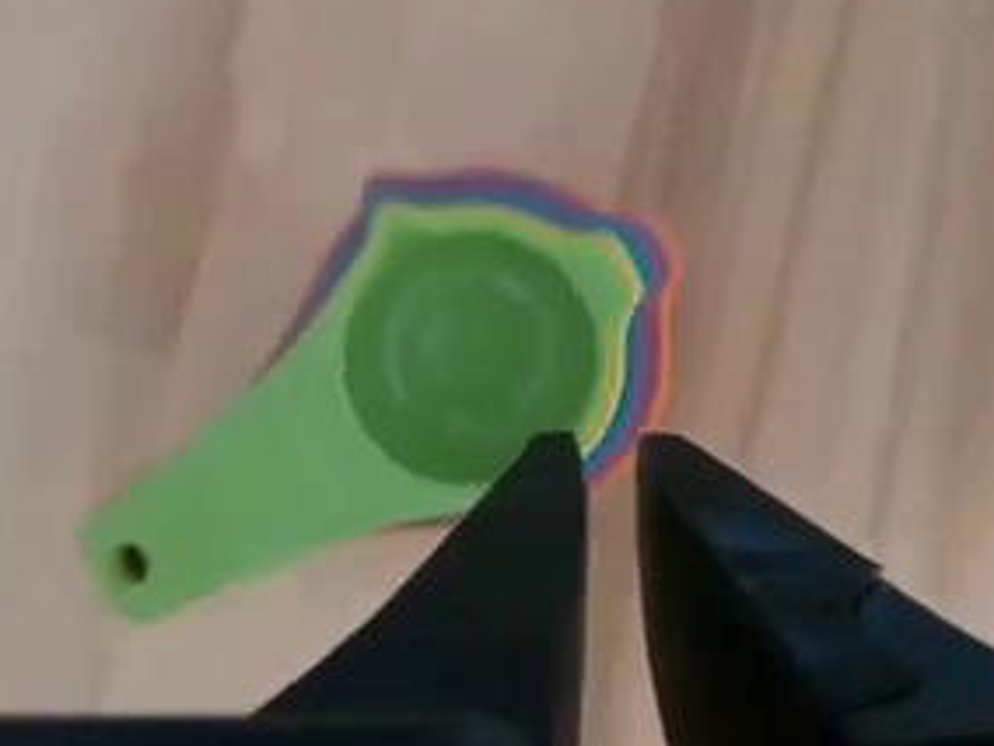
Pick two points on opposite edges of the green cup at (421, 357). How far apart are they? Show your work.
Physical size ≈ 13.8 cm
Edge pixels: (85, 538), (621, 250)
Apparent size = sqrt((621 - 85)^2 + (538 - 250)^2) = 608 px
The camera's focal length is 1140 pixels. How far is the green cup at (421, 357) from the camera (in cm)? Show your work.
Distance from the camera = focal length * physical size / apparent size = 1140 * 13.8 / 608 = 25.9 cm
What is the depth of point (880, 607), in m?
0.071
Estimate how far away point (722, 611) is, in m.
0.079
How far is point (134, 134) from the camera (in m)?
0.316
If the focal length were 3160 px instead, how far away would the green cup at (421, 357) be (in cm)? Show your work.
Distance from the camera = focal length * physical size / apparent size = 3160 * 13.8 / 608 = 71.7 cm
